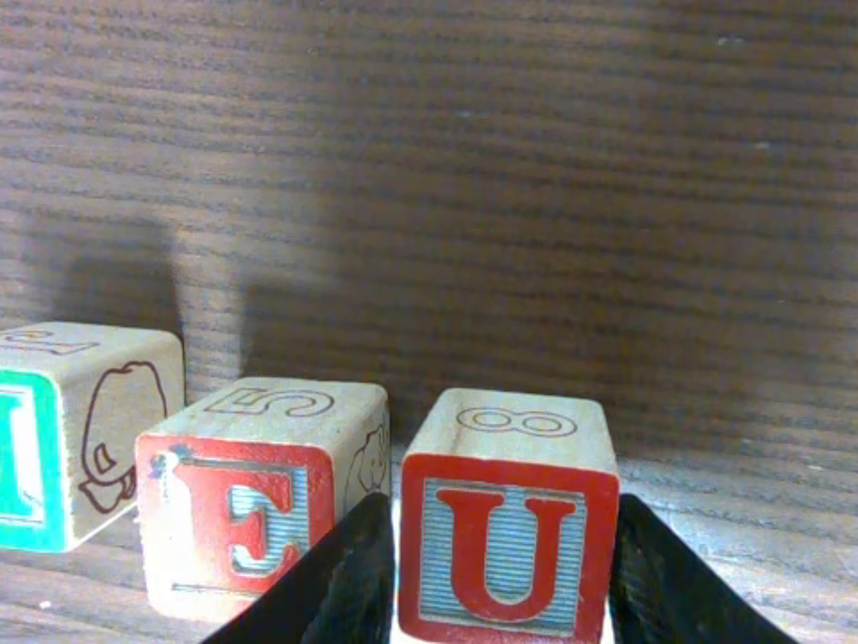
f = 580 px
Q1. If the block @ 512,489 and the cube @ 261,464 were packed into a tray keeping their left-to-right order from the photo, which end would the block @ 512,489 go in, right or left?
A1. Right

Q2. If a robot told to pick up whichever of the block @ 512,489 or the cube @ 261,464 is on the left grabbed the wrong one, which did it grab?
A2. The block

